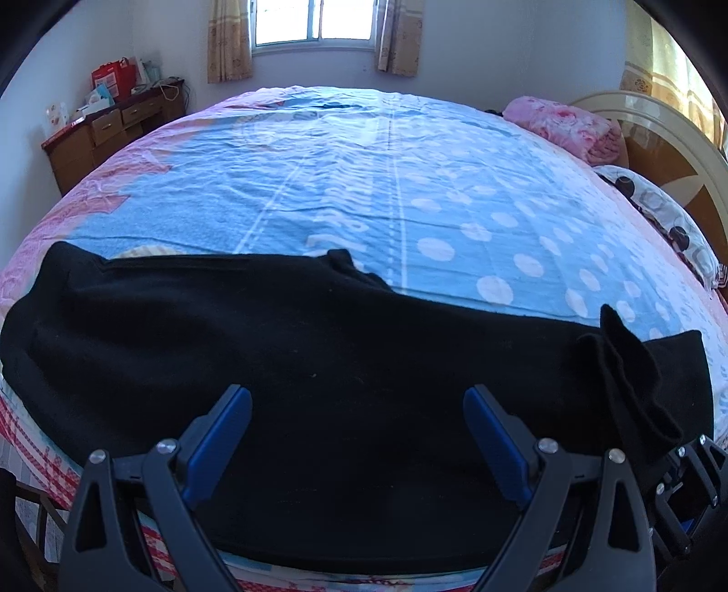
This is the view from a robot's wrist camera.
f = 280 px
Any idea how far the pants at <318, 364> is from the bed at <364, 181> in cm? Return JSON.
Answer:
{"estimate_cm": 21.9}
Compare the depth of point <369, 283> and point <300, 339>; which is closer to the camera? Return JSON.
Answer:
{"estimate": "point <300, 339>"}
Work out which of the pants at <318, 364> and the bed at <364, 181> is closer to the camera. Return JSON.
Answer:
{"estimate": "pants"}
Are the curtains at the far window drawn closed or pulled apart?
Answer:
The curtains at the far window are pulled apart.
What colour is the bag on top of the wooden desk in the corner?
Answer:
The bag on the desk is red.
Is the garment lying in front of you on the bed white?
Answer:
No, the garment lying in front of you is black.
